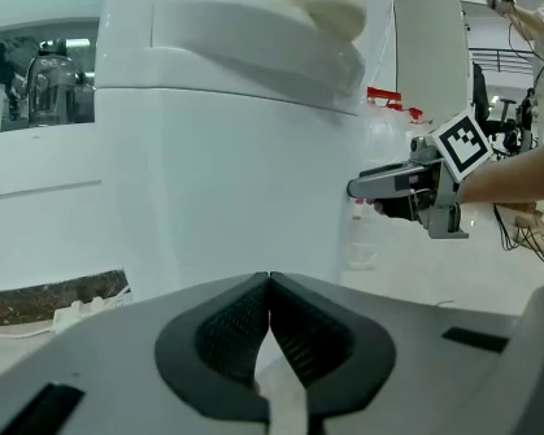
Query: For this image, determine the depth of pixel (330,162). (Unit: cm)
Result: 21.3
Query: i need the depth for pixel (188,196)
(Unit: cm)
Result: 12.3
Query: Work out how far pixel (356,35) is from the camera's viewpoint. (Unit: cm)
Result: 10.7
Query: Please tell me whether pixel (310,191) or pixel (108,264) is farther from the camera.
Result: pixel (108,264)
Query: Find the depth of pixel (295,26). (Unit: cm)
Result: 8.6
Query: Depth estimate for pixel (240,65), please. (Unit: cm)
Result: 10.0
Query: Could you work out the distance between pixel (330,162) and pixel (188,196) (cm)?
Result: 15.9
